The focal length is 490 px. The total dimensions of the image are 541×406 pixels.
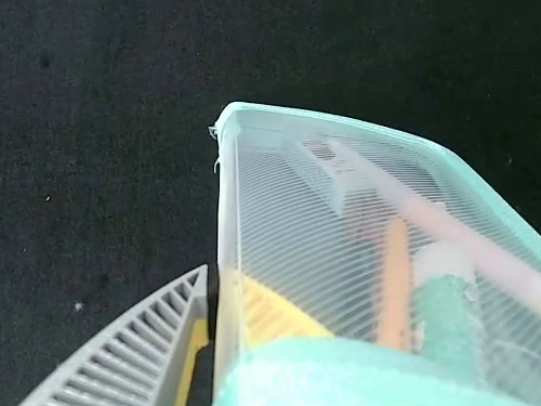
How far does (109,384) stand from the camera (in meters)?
0.09

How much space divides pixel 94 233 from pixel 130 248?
0.060 ft

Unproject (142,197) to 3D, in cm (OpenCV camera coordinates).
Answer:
(-6.1, -0.3, 23.0)

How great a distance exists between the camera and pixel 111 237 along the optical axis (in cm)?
23.2

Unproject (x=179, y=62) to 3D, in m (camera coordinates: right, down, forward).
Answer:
(-0.041, -0.064, 0.221)

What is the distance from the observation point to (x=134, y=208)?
230 mm

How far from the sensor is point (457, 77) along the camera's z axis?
0.758 feet

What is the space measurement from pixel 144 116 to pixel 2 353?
137 mm

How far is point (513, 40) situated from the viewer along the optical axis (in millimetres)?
230

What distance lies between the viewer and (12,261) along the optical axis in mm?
231

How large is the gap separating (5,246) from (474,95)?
231 mm

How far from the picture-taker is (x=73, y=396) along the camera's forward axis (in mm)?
85

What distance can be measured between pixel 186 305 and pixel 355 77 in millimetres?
153

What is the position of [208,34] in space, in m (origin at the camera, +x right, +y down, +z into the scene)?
(-0.028, -0.076, 0.220)

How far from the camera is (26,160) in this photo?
223 millimetres

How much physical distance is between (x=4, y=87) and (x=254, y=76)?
114mm

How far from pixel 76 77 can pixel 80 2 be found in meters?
0.03

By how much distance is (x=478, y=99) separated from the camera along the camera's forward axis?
23.3 cm
